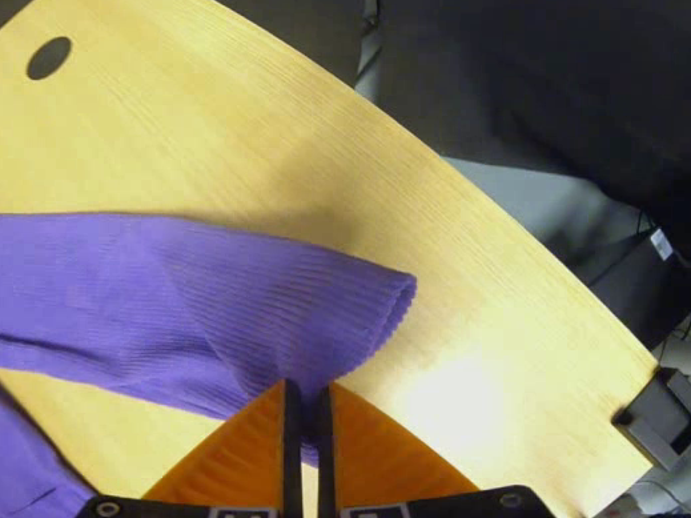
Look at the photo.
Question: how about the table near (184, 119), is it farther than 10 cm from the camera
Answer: Yes.

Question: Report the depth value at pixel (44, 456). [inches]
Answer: 9.1 in.

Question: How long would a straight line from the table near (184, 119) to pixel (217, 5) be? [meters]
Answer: 0.131 m.

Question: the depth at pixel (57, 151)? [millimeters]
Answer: 272 mm.

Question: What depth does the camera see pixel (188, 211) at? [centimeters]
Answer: 25.8 cm.

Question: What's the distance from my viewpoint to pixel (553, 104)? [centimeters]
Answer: 73.3 cm.

